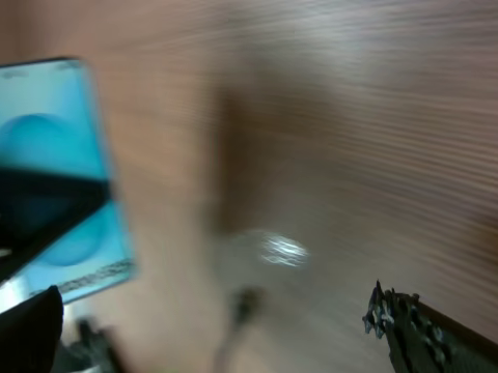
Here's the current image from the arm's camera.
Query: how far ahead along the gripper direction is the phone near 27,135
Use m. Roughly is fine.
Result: Roughly 0.10 meters.
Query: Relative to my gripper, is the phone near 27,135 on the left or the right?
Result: Left.
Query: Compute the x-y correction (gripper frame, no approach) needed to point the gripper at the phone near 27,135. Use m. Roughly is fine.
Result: Left by 0.10 meters, then up by 0.02 meters.
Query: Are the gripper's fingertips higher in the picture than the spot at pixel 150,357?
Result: Yes.
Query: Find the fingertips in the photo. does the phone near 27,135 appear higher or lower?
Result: Higher.
